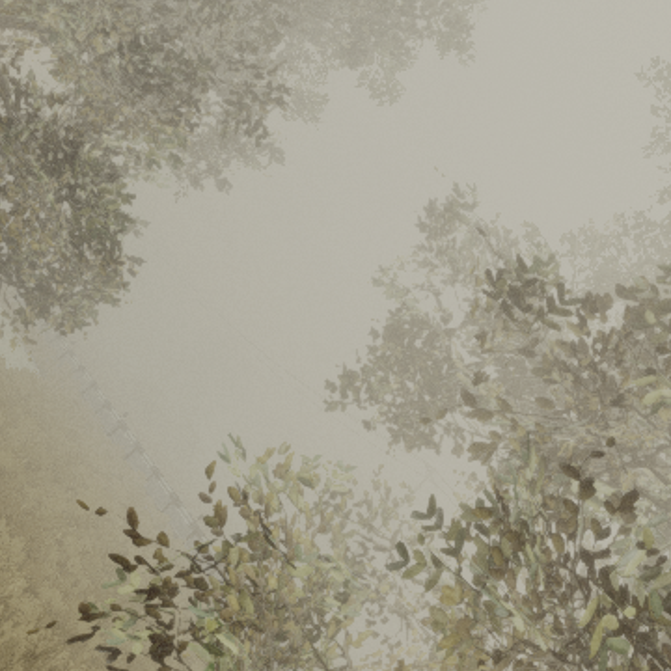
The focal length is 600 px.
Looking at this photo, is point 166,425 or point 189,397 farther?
point 189,397

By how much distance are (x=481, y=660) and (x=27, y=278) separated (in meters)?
11.4

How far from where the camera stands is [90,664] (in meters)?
9.94

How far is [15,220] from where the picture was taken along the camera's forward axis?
843 centimetres

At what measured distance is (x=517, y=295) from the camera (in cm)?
544

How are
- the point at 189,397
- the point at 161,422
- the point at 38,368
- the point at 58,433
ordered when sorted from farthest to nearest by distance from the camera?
1. the point at 189,397
2. the point at 161,422
3. the point at 38,368
4. the point at 58,433

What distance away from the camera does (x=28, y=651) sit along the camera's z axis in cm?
780

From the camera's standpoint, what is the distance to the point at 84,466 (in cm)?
1818

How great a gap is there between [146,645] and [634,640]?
10438mm

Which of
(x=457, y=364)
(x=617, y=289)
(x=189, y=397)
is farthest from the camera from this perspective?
(x=189, y=397)

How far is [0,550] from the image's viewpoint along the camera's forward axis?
8.84 m

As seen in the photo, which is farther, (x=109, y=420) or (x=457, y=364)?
(x=109, y=420)

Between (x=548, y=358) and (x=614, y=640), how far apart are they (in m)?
3.37

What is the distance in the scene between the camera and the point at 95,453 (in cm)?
2305

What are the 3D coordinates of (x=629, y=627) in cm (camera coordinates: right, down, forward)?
(207, 201, 428)

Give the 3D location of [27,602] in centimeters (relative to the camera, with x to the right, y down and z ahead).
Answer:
(-417, 358, 879)

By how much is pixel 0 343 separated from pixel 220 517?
1001 inches

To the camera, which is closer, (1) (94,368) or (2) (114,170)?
(2) (114,170)

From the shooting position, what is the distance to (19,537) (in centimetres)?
1061

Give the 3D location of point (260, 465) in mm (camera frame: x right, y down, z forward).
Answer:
(-748, 1282, 6294)

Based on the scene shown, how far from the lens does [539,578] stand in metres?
4.59
